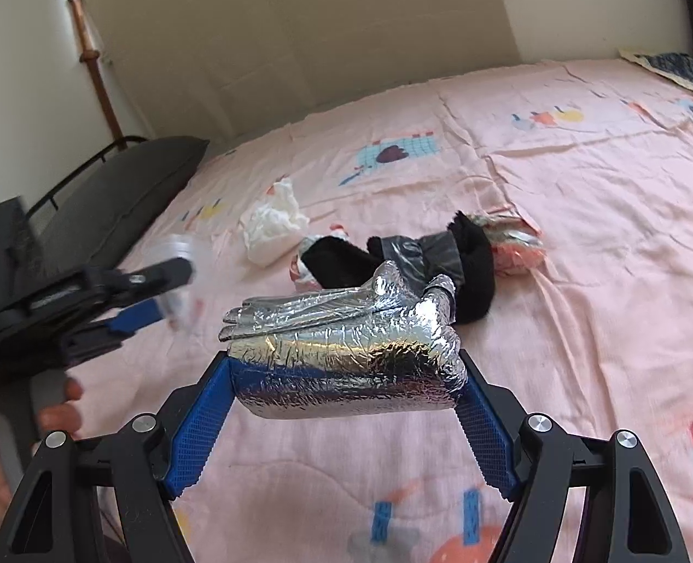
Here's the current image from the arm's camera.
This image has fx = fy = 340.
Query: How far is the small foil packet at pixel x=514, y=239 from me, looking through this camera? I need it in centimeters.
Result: about 20.2 centimeters
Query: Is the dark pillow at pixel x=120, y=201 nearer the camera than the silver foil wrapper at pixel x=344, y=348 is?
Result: no
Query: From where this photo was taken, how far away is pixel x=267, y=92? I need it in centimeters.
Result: about 85.4 centimeters
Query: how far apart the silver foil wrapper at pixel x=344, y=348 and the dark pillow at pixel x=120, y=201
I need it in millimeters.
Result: about 691 millimeters
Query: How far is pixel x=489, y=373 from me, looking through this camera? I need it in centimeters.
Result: about 17.4 centimeters
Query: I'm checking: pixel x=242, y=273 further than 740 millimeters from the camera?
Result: no
